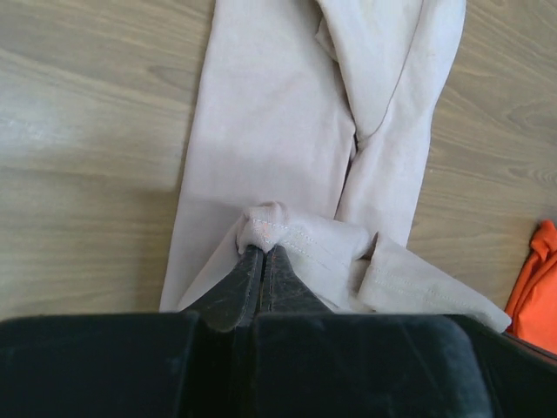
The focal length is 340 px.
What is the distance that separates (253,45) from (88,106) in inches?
4.36

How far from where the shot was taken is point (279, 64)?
237 millimetres

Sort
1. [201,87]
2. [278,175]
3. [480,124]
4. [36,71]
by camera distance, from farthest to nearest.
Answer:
[480,124]
[278,175]
[201,87]
[36,71]

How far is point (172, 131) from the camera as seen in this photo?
0.214 metres

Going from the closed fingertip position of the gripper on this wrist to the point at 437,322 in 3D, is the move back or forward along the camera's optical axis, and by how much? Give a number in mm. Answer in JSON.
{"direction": "back", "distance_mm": 115}

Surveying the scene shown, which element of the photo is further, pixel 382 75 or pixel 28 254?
pixel 382 75

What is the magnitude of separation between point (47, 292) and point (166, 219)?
78 millimetres

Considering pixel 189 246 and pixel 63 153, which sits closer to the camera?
pixel 63 153

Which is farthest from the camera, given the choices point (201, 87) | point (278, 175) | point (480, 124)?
point (480, 124)

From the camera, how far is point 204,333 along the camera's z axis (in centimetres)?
4.1

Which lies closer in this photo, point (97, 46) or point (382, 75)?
point (97, 46)

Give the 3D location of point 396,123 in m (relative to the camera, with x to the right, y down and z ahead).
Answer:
(0.097, -0.076, 0.284)

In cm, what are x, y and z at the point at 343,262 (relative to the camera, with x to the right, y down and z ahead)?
(3.9, 3.0, 21.2)

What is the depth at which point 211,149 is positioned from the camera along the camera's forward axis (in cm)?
22.3

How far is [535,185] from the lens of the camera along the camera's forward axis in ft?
1.444

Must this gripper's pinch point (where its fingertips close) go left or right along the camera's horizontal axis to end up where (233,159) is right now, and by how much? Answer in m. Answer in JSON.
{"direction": "left", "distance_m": 0.026}

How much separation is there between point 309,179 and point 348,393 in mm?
230

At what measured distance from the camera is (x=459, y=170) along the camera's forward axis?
1.177ft

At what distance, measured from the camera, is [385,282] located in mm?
217

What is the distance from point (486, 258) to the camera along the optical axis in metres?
0.409

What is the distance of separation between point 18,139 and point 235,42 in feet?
0.453

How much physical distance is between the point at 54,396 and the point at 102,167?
19.3 cm

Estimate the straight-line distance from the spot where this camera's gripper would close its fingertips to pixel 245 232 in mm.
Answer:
17

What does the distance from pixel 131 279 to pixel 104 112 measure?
0.336 feet

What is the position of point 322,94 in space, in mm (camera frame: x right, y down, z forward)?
(31, -89, 252)

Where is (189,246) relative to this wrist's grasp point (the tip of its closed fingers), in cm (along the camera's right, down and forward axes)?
(-5.4, 0.5, 7.4)

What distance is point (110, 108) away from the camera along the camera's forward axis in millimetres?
196
